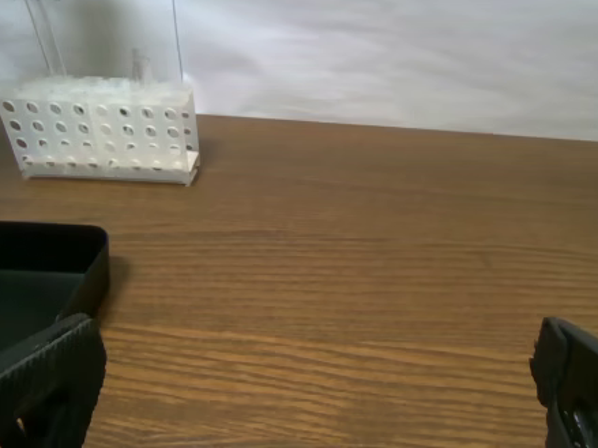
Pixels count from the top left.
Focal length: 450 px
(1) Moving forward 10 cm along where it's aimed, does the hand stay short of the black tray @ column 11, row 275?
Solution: Yes
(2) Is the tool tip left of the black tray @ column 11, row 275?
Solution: No
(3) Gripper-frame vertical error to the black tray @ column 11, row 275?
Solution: 13.8 cm down
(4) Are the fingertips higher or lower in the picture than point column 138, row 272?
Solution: Lower
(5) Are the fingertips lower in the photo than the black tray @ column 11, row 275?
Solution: Yes
